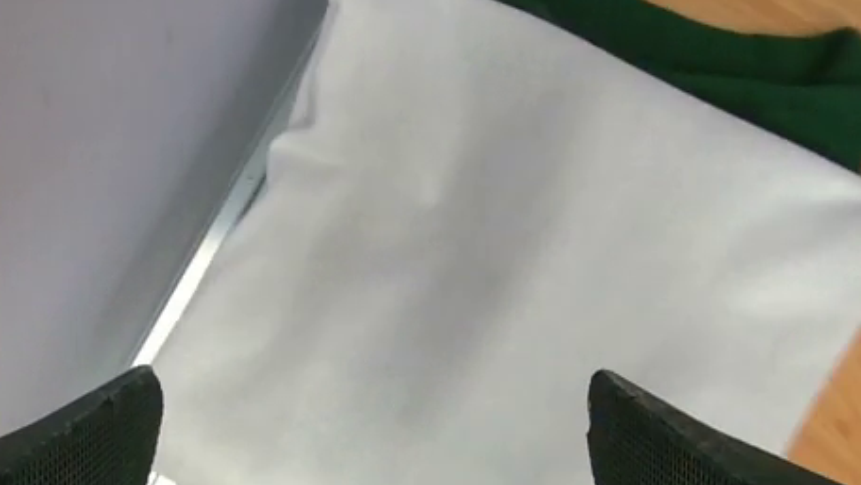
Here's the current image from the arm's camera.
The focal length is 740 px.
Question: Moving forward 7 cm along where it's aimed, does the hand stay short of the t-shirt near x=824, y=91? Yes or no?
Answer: Yes

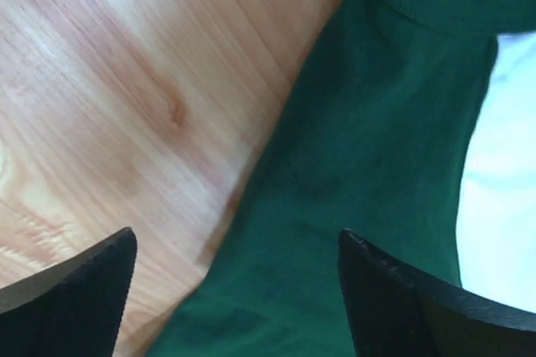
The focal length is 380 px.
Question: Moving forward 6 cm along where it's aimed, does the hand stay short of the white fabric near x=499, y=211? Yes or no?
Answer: No

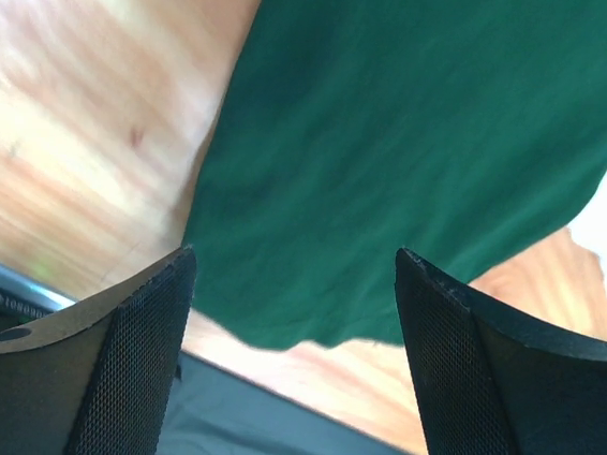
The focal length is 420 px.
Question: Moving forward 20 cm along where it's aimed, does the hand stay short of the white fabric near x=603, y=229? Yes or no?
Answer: No

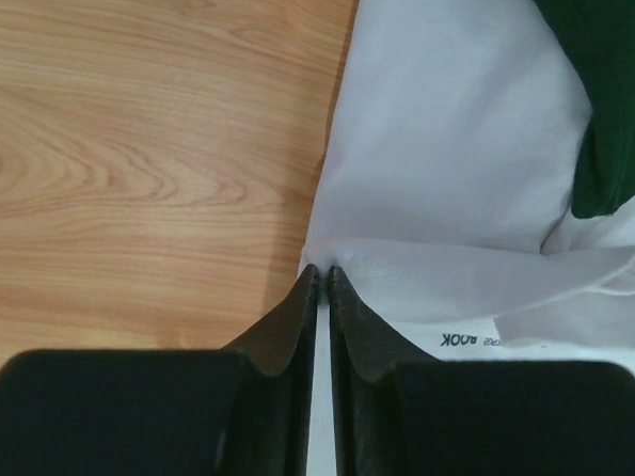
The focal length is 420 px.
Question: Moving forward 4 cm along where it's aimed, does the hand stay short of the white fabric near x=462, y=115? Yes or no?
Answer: Yes

